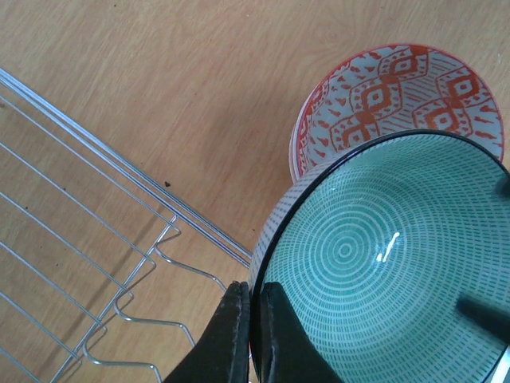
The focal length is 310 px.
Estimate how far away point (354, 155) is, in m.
0.10
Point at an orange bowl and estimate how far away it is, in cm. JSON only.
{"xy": [398, 88], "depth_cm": 20.5}
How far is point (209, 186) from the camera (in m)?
0.27
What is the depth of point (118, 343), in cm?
26.1
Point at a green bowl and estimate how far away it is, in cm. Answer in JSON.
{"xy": [375, 271], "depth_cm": 14.7}
